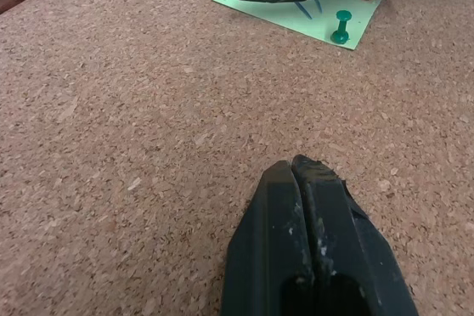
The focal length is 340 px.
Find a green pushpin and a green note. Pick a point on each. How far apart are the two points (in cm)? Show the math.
Green pushpin: pixel (340, 36), depth ≈ 14.8 cm
Green note: pixel (284, 14), depth ≈ 16.2 cm
Offset across the image ≈ 2.8 cm
Depth offset = 16.2 − 14.8 = 1.4 cm
Straight-line distance = √(offset across the image² + depth offset²) = √(2.8² + 1.4²) = 3.1 cm
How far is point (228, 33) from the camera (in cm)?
15.1
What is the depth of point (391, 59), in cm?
14.6
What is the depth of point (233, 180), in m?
0.104
